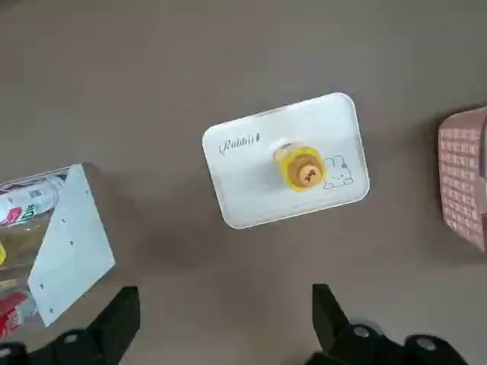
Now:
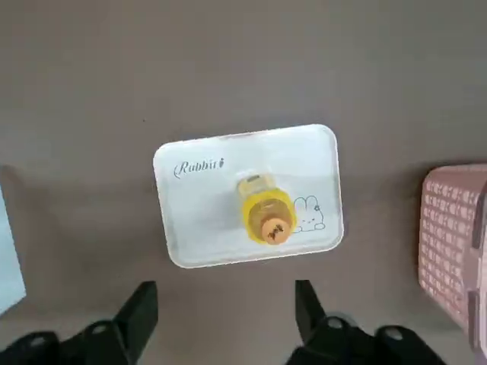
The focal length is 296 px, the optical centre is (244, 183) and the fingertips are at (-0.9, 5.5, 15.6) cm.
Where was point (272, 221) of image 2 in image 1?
[306, 168]
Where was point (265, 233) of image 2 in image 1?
[302, 177]
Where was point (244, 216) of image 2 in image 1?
[283, 172]
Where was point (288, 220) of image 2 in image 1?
[319, 167]
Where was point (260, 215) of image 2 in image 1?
[296, 167]
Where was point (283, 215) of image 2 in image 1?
[314, 163]
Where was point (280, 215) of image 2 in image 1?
[312, 163]
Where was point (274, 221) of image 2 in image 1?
[307, 168]
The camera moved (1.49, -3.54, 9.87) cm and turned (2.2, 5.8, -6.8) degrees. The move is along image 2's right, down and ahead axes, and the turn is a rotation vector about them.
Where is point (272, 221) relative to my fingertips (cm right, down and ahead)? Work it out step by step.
Match in image 1: (306, 168)
Lens distortion: small
With the camera's turn undone = (306, 168) rotated by (-2.2, -5.8, 6.8) degrees = (276, 185)
Shift in y = 185 - 221 = -36 px
Pixels from centre = 185 - 183 = 2 px
Depth = (focal length * move down - pixels from centre * move ahead) / shift = (296 * (-3.54) - 2 * 9.87) / (-36) = (-1047.84 - 19.74) / (-36) = -1067.58 / (-36) = 29.7 cm
Right of the camera = (x - centre x) * depth / focal length = (272 - 244) * 29.7 / 296 = 2.8 cm
Down from the camera = (y - centre y) * depth / focal length = (221 - 183) * 29.7 / 296 = 3.8 cm
From the fingertips = (right, down, depth) - fingertips = (2.8, 3.8, 29.7) - (-0.9, 5.5, 15.6) = (3.7, -1.7, 14.1) cm
Between the fingers? no
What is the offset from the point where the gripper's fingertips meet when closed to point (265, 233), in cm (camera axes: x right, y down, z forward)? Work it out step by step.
Match in image 1: (302, 177)
Lens distortion: small
With the camera's turn undone = (302, 177) rotated by (-2.2, -5.8, 6.8) degrees = (271, 193)
Shift in y = 193 - 233 = -40 px
Pixels from centre = 193 - 183 = 10 px
Depth = (focal length * move down - pixels from centre * move ahead) / shift = (296 * (-3.54) - 10 * 9.87) / (-40) = (-1047.84 - 98.7) / (-40) = -1146.54 / (-40) = 28.7 cm
Right of the camera = (x - centre x) * depth / focal length = (265 - 244) * 28.7 / 296 = 2.0 cm
Down from the camera = (y - centre y) * depth / focal length = (233 - 183) * 28.7 / 296 = 4.8 cm
From the fingertips = (right, down, depth) - fingertips = (2.0, 4.8, 28.7) - (-0.9, 5.5, 15.6) = (2.9, -0.7, 13.1) cm
Between the fingers? no
